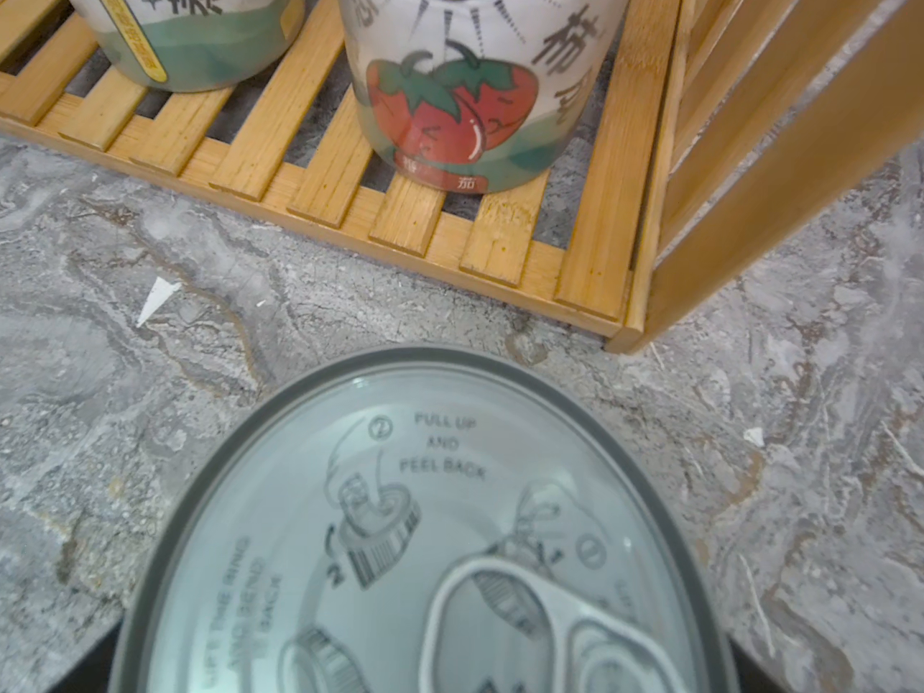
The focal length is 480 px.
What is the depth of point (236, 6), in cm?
16.5
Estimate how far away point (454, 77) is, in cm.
12.3
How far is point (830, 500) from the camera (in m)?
0.147
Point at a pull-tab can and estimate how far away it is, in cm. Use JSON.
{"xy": [412, 566], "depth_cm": 7.0}
